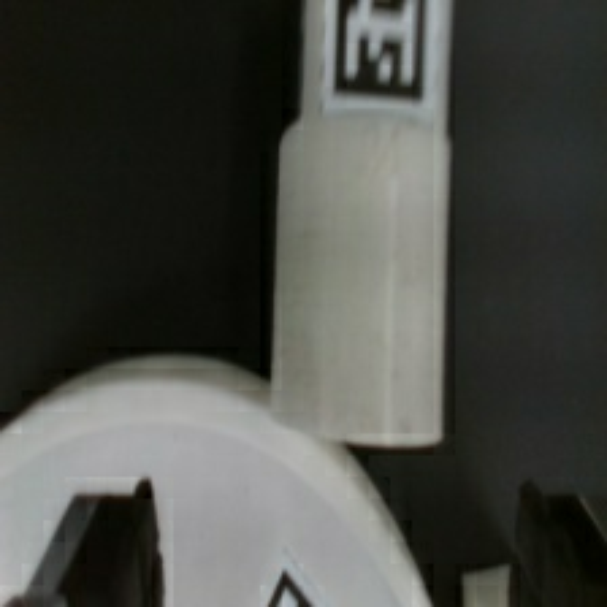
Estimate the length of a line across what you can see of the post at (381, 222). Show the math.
Physical span ≈ 3.8 cm
Endpoints: (278, 220), (446, 224)
Span in the image = √((446 − 278)² + (224 − 220)²) = 168 px
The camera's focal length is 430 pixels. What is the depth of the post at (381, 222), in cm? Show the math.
Depth = focal length × physical span ÷ span in the image = 430 × 3.8 ÷ 168 = 9.7 cm
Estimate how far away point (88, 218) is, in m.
0.13
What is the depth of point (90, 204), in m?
0.13
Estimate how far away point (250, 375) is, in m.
0.13
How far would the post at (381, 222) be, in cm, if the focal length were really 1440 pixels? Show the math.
Depth = focal length × physical span ÷ span in the image = 1440 × 3.8 ÷ 168 = 32.6 cm
